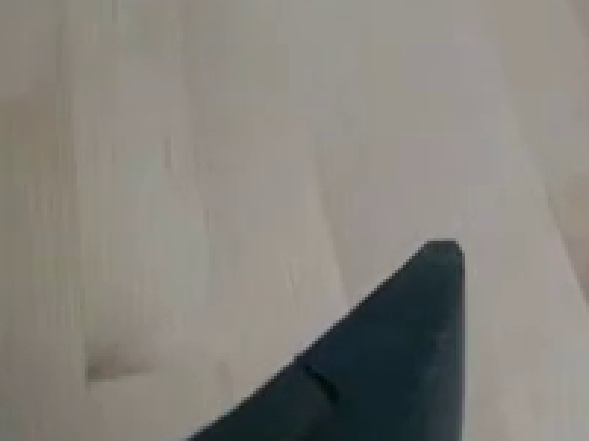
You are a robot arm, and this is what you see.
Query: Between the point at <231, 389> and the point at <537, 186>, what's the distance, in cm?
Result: 15.2
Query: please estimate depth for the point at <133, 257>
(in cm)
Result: 37.6
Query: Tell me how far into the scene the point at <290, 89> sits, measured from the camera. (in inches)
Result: 16.6
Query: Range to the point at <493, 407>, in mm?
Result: 346
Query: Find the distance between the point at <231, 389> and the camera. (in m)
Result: 0.349
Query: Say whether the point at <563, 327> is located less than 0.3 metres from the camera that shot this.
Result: no
